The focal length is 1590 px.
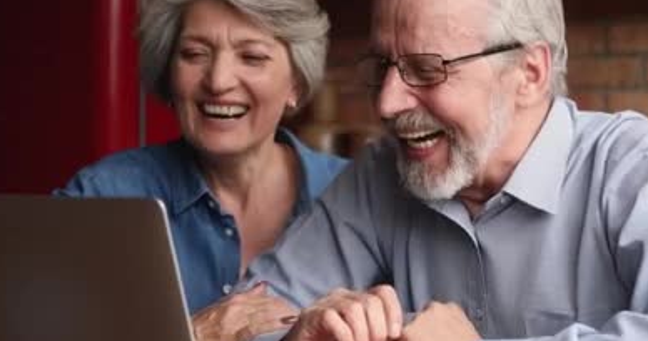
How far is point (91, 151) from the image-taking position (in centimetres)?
375

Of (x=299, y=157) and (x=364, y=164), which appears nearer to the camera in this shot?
(x=364, y=164)

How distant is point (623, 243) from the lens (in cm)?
182

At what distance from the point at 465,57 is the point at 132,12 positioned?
1.96m

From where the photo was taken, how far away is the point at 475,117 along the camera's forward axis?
1.94 metres

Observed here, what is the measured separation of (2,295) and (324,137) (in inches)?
108

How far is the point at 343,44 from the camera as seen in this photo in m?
4.42

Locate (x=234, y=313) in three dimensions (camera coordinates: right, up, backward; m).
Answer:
(-0.11, -0.18, -2.01)

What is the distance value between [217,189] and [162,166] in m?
0.10

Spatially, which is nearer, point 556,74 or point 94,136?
point 556,74

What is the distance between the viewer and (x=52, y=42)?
3.79 m

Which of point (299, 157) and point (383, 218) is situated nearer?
point (383, 218)

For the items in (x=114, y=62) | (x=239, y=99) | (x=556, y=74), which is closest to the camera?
(x=556, y=74)

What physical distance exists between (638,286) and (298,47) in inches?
39.9

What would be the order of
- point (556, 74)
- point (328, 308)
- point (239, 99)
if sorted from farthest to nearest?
point (239, 99) → point (556, 74) → point (328, 308)

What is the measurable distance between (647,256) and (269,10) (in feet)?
3.22

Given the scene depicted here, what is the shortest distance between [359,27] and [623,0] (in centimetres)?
78

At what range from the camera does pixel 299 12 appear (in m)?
2.59

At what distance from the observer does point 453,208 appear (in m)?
2.03

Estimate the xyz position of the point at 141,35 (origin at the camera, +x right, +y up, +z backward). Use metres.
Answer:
(-0.31, 0.23, -2.67)

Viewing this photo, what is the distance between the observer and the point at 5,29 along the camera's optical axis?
152 inches

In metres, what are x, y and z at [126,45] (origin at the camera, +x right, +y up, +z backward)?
(-0.47, 0.29, -3.76)

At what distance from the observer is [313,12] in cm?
263
